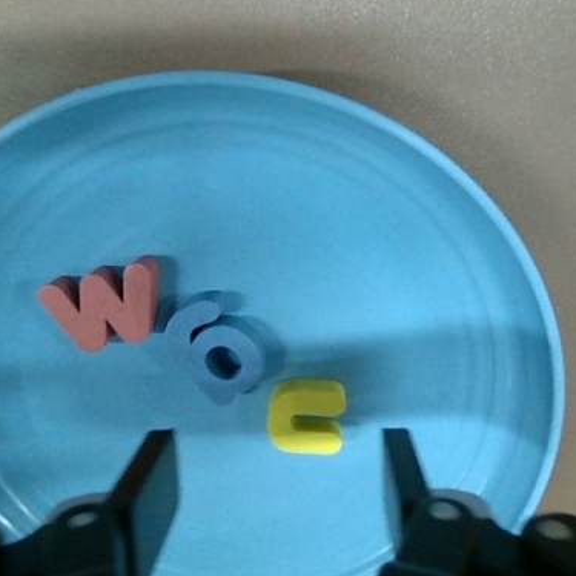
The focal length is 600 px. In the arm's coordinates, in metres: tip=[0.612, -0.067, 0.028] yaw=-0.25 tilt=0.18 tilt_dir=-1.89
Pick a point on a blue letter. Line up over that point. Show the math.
Blue letter: at (218, 344)
Going straight down, the gripper lands at: (283, 408)
Offset right in the image ≈ -0.018 m
Offset up in the image ≈ 0.023 m
Image right, in the arm's axes = (cos(yaw), sin(yaw)) = (cos(-0.25), sin(-0.25)) = (0.969, -0.247)
Image up, in the arm's axes = (-sin(yaw), cos(yaw)) = (0.247, 0.969)
Move = offset right × image right + offset up × image up = -0.018 × (0.969, -0.247) + 0.023 × (0.247, 0.969) = (-0.012, 0.027) m
New position = tip + move = (0.612, -0.067) + (-0.012, 0.027) = (0.600, -0.040) m
Distance to move = √((-0.012)² + 0.027²) = 0.030 m
Lined up to begin with (within 0.02 m)? 0.030 ≥ 0.02, so no
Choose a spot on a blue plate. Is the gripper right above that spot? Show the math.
Blue plate: at (284, 157)
Going straight down, the gripper lands at: (283, 408)
Offset right in the image ≈ 0.003 m
Offset up in the image ≈ 0.078 m
Image right, in the arm's axes = (cos(yaw), sin(yaw)) = (cos(-0.25), sin(-0.25)) = (0.969, -0.247)
Image up, in the arm's axes = (-sin(yaw), cos(yaw)) = (0.247, 0.969)
Move = offset right × image right + offset up × image up = 0.003 × (0.969, -0.247) + 0.078 × (0.247, 0.969) = (0.022, 0.075) m
New position = tip + move = (0.612, -0.067) + (0.022, 0.075) = (0.634, 0.008) m
Distance to move = √(0.022² + 0.075²) = 0.078 m
Lined up (within 0.02 m)? 0.078 ≥ 0.02, so no
